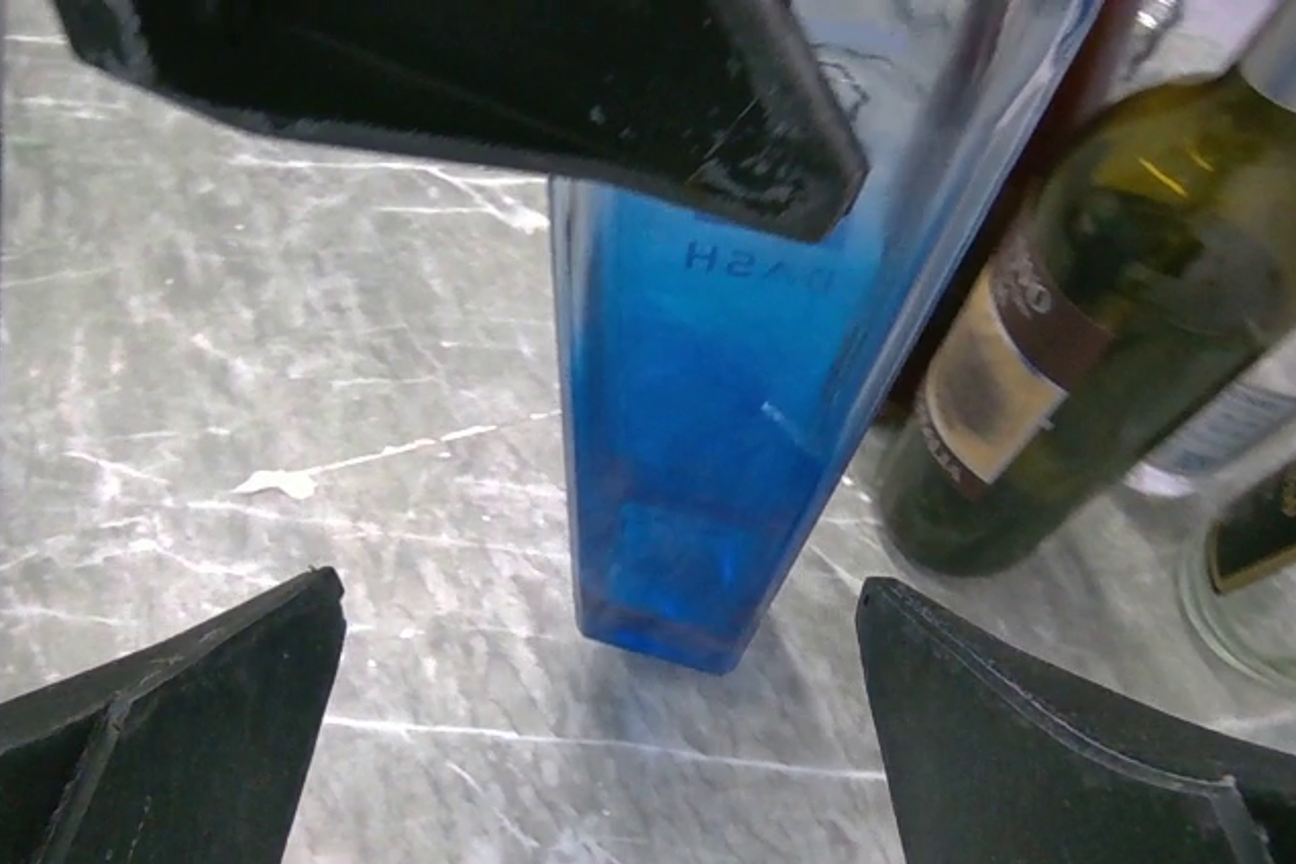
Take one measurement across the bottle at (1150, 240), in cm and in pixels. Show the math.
True size: about 7.0 cm
Edges: (1071, 148), (1253, 360)
Size in the image = sqrt((1253 - 1071)^2 + (360 - 148)^2) = 279 px
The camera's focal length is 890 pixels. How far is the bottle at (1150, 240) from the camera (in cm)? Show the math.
Distance = focal length * true size / size in the image = 890 * 7.0 / 279 = 22.3 cm
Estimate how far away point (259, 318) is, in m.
0.424
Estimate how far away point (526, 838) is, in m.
0.326
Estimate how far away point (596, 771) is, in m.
0.336
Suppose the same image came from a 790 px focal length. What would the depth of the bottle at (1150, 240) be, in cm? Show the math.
Distance = focal length * true size / size in the image = 790 * 7.0 / 279 = 19.8 cm
